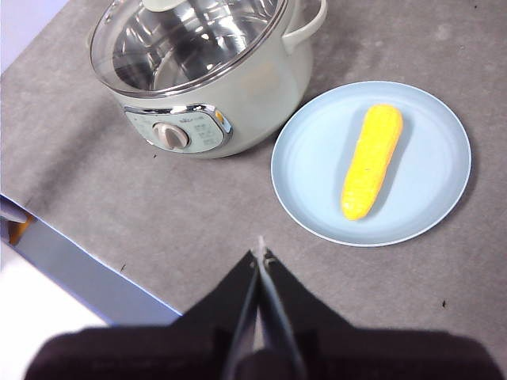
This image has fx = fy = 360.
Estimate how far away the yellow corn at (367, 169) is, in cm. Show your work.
True span ~ 12.8 cm
Opposite edges: (351, 219), (389, 105)
Apparent span = sqrt((389 - 351)**2 + (219 - 105)**2) = 120 px
Depth = focal length * true span / apparent span = 360 * 12.8 / 120 = 38.4 cm
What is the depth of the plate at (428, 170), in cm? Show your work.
True span ~ 19.7 cm
Opposite edges: (272, 163), (470, 163)
Apparent span = 470 - 272 = 198 px
Depth = focal length * true span / apparent span = 360 * 19.7 / 198 = 35.8 cm
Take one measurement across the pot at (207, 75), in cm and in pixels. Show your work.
True span ~ 23.1 cm
Opposite edges: (99, 78), (309, 78)
Apparent span = 309 - 99 = 210 px
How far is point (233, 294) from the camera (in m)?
0.094
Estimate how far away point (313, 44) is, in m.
0.504
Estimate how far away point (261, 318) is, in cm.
11.7
